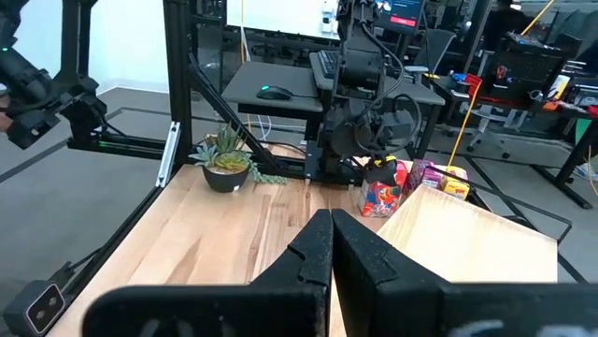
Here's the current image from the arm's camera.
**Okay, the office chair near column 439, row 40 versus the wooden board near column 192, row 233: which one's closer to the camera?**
The wooden board.

